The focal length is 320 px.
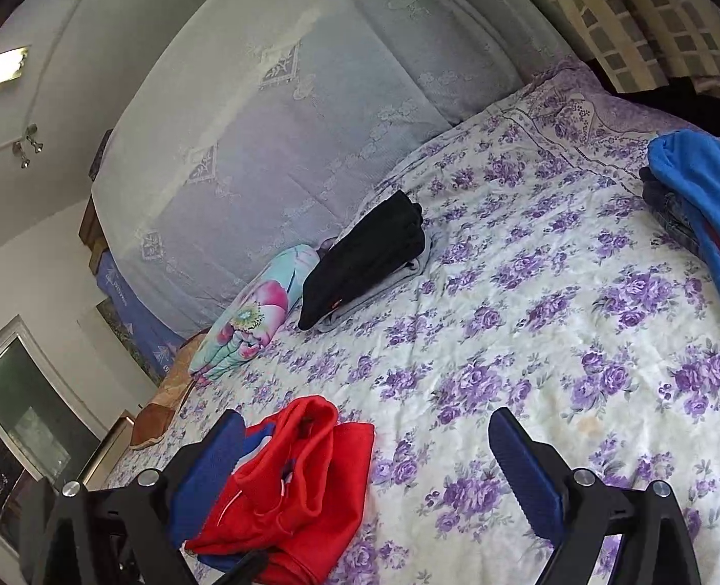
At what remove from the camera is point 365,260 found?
1.748 feet

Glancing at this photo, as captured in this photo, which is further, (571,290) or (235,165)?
(235,165)

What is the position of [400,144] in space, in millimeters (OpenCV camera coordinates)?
(104, -398, 778)

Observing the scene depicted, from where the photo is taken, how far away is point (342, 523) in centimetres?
18.0

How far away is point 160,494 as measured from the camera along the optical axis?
5.7 cm

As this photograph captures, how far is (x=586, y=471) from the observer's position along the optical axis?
2.37 inches

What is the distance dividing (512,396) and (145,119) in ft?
4.79

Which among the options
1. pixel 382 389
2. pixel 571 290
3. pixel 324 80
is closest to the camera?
pixel 571 290

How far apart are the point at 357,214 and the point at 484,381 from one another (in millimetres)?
727

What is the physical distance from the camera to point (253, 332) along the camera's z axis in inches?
28.60

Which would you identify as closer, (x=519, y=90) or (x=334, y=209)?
(x=519, y=90)

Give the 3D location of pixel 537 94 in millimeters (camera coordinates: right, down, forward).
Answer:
(393, -465, 531)

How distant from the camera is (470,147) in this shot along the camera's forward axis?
0.65 m

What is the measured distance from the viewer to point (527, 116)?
535 millimetres

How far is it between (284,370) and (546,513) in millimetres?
541

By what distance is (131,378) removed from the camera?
5.258 ft

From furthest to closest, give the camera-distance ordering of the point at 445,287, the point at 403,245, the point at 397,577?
the point at 403,245, the point at 445,287, the point at 397,577

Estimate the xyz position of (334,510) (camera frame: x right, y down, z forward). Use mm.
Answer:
(-20, 158, 190)

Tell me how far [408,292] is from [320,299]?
172mm

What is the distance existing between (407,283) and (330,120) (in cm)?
58.3

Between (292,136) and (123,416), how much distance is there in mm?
1795

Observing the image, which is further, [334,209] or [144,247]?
[144,247]

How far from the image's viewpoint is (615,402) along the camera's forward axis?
0.427 feet
